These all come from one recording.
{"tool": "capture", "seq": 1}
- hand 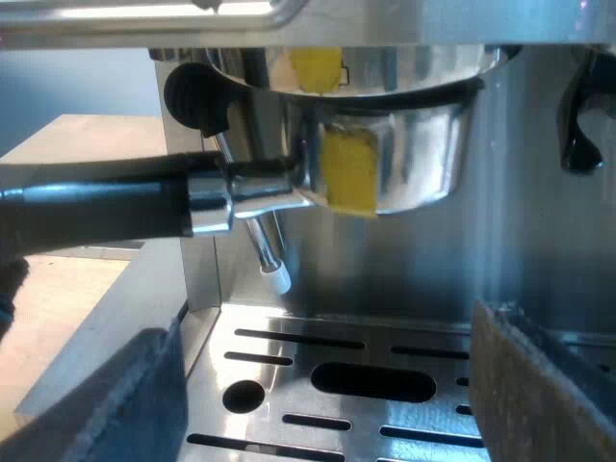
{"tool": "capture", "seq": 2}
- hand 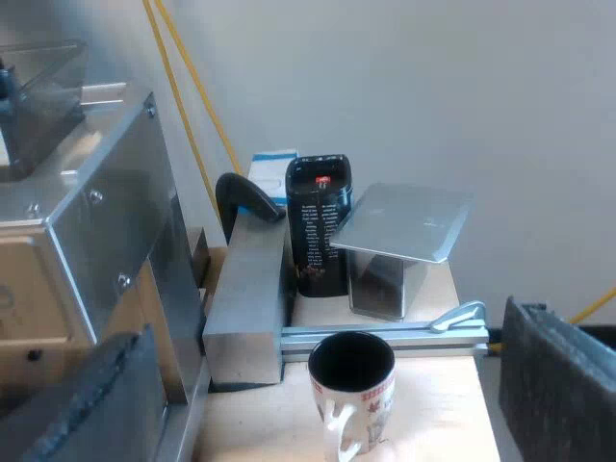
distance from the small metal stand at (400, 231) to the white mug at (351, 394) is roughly 22.0 cm
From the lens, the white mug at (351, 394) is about 51.2 cm away.
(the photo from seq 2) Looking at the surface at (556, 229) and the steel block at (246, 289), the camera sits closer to the steel block at (246, 289).
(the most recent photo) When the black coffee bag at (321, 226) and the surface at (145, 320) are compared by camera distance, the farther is the black coffee bag at (321, 226).
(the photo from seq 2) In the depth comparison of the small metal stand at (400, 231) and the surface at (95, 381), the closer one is the surface at (95, 381).
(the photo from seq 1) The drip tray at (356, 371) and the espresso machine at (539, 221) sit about 10.6 cm from each other.
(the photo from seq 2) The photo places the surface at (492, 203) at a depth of 130.8 cm.
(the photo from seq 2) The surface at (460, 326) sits 68.2 cm from the camera.
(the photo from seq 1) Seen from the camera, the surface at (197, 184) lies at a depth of 19.3 cm.
